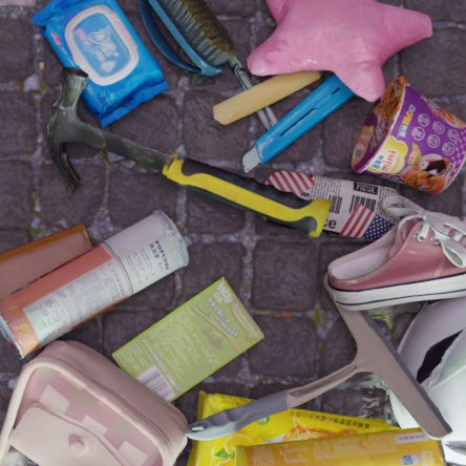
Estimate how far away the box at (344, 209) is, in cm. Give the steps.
Endpoints: (271, 173), (396, 194)
True size ≈ 14.4 cm
Size in the image = √((396 - 271)² + (194 - 173)²) = 127 px
Focal length ≈ 960 px
Depth = focal length × true size / size in the image = 960 × 14.4 / 127 = 108.9 cm
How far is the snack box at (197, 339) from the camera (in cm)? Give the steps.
Endpoints: (135, 379), (244, 304)
True size ≈ 15.0 cm
Size in the image = √((244 - 135)² + (379 - 304)²) = 132 px
Depth = focal length × true size / size in the image = 960 × 15.0 / 132 = 109.1 cm
